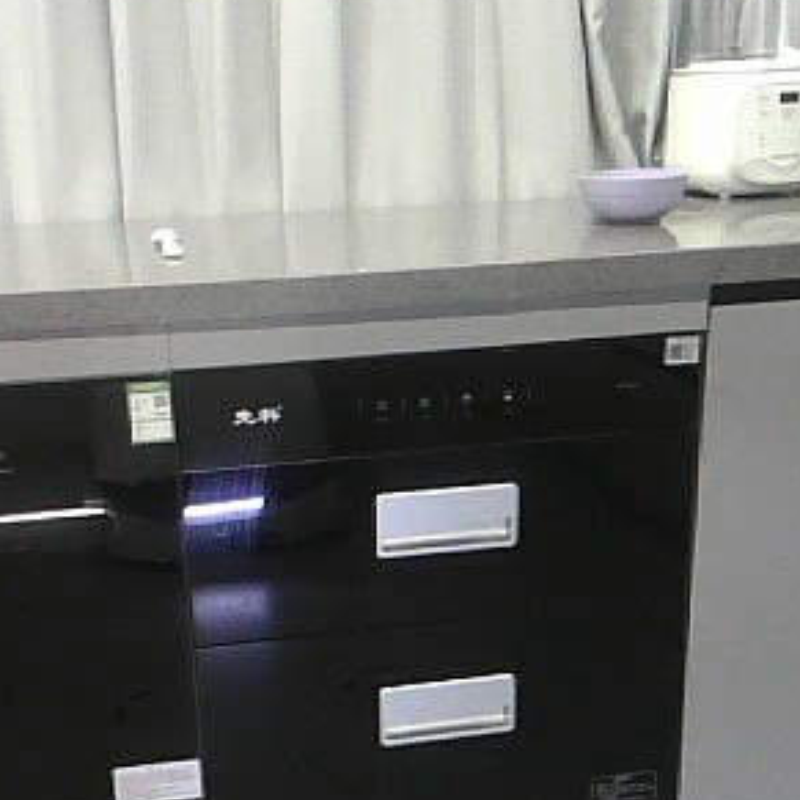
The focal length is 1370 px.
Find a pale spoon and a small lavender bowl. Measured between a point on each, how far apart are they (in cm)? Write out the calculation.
Pale spoon: pixel (166, 243), depth ≈ 160.5 cm
Small lavender bowl: pixel (633, 191), depth ≈ 162.9 cm
Offset across the image ≈ 55.4 cm
Depth offset = 162.9 - 160.5 = 2.4 cm
Total distance = √(offset across the image² + depth offset²) = √(55.4² + 2.4²) = 55.5 cm
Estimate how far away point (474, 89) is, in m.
1.987
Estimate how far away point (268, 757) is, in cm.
159.8
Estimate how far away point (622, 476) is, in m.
1.553
